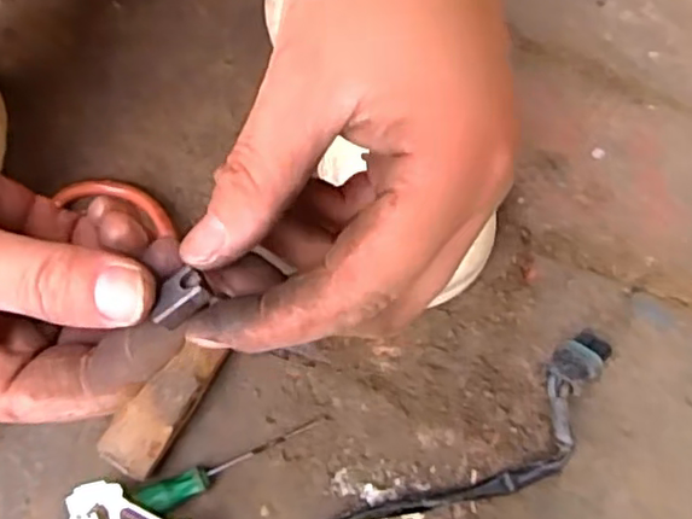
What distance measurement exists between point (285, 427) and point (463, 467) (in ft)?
0.377

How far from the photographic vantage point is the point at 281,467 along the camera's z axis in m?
0.470

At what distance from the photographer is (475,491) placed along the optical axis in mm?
470

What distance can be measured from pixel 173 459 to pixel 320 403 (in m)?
0.098

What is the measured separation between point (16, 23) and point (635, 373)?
0.486m

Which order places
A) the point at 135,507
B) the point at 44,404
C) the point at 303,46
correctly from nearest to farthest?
1. the point at 303,46
2. the point at 44,404
3. the point at 135,507

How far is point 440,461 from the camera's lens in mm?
480

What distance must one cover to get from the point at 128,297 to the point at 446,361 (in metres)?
0.333

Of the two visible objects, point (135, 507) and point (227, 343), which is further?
point (135, 507)

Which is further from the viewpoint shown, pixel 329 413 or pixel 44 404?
pixel 329 413

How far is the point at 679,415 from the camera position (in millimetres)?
495

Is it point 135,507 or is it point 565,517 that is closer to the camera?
point 135,507

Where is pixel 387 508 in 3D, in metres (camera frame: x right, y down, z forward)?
(0.025, 0.152, 0.462)

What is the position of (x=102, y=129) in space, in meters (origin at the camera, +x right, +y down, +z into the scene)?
(-0.168, -0.089, 0.508)

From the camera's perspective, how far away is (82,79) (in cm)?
51.6

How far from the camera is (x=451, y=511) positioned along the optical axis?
47.4 centimetres

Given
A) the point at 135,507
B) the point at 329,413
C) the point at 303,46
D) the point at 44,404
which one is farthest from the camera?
the point at 329,413

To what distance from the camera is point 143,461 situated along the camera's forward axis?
43.6 centimetres

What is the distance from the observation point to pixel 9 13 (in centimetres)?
52.2

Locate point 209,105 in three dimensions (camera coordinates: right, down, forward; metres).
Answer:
(-0.095, -0.106, 0.516)

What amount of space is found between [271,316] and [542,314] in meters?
0.353

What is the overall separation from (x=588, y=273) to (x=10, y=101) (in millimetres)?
408

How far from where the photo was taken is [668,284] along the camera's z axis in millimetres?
517
